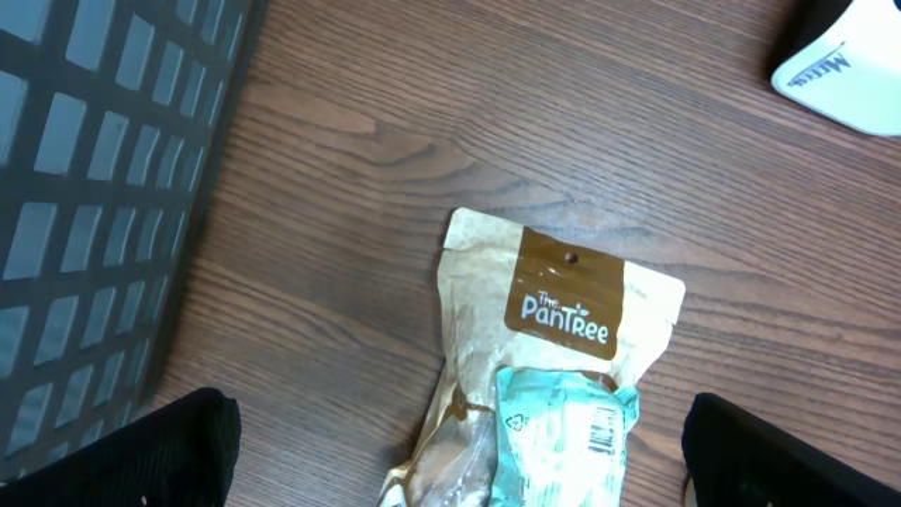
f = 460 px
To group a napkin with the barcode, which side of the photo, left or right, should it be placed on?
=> right
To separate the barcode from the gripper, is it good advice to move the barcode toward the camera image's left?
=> no
